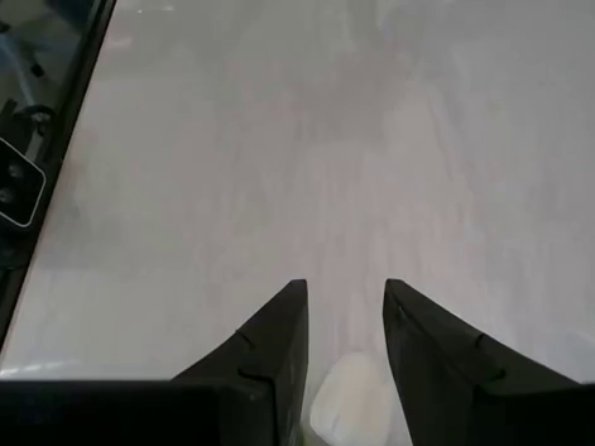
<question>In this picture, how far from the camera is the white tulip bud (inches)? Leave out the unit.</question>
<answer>7.0</answer>
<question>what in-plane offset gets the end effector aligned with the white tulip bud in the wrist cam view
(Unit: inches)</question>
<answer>0.3 to the right, 3.0 down</answer>
